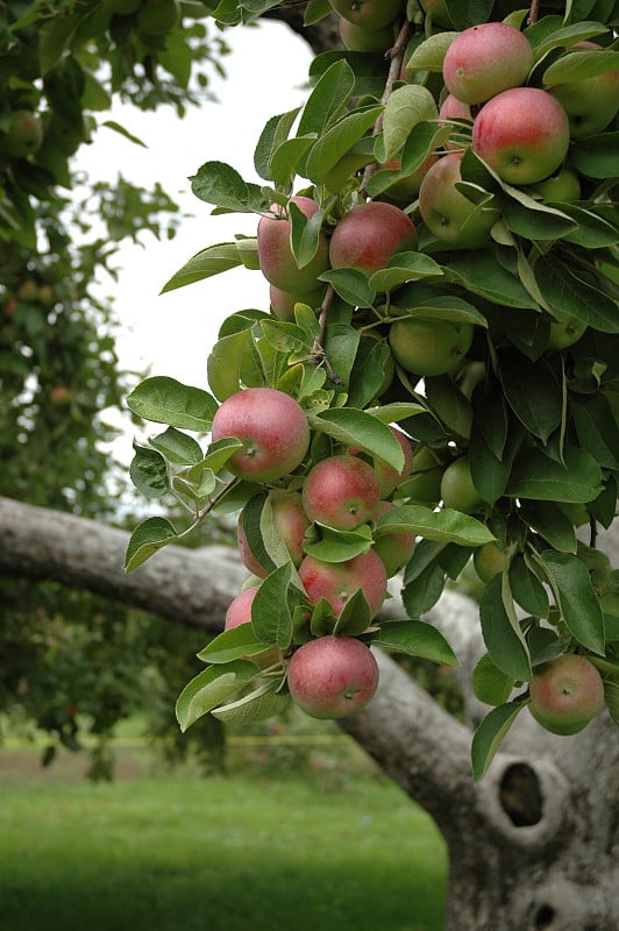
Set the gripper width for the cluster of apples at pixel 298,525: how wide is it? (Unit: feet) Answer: 0.4 ft
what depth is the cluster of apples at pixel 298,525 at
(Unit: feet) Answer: 3.9 ft
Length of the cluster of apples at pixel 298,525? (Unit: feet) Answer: 0.8 ft
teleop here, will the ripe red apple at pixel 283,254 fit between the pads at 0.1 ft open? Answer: no
